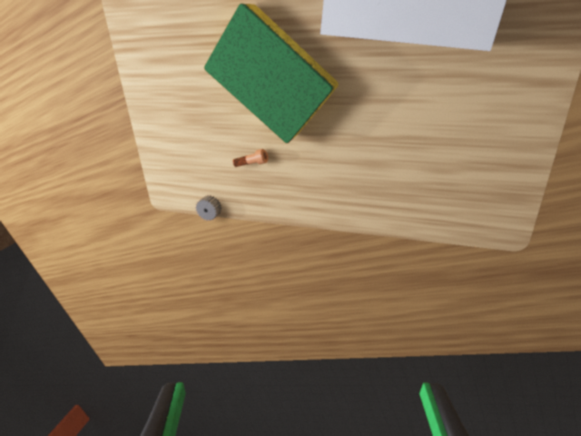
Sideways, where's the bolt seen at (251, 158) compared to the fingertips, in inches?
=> Left by 1.7 inches
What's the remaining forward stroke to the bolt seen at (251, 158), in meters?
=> 0.290 meters
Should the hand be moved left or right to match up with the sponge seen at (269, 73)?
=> Left
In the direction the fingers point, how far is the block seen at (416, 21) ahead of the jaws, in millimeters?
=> 215 millimeters
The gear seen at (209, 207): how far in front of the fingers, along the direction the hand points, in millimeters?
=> 301 millimeters
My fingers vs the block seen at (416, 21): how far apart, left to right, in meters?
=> Right by 0.083 meters
